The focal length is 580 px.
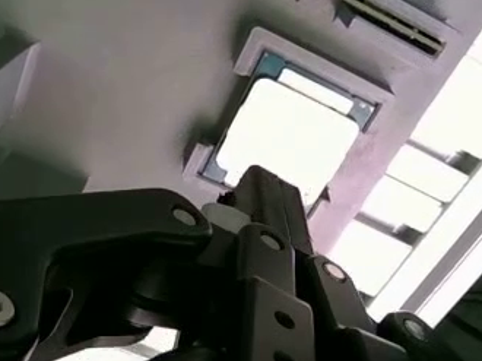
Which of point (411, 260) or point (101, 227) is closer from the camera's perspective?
point (101, 227)

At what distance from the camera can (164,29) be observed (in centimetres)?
21.4

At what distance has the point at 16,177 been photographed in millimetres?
223

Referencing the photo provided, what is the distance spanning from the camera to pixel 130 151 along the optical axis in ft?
0.771

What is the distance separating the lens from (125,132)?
23.1 centimetres

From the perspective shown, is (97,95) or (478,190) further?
(478,190)

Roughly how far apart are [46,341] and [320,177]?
0.144m

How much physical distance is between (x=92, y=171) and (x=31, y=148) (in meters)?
0.026

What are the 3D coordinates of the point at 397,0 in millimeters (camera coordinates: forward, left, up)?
(186, -48, 55)

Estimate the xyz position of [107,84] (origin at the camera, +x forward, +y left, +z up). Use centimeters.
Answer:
(22.3, 5.1, 3.6)

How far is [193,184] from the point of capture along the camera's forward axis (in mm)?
240

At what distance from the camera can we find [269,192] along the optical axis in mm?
161

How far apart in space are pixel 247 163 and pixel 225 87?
0.030 m

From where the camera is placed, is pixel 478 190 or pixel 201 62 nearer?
pixel 201 62

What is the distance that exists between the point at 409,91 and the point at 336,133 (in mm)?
34

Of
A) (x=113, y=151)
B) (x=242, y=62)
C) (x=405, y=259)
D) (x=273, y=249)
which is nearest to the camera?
(x=273, y=249)

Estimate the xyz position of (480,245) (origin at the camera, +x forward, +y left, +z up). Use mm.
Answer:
(261, -107, -29)

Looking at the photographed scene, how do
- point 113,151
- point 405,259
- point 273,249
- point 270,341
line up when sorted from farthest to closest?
1. point 405,259
2. point 113,151
3. point 273,249
4. point 270,341

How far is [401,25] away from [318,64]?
0.032 metres

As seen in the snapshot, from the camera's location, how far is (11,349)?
0.070 m

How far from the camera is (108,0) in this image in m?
0.210

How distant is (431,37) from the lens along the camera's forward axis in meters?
0.191

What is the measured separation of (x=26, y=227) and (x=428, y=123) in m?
0.183
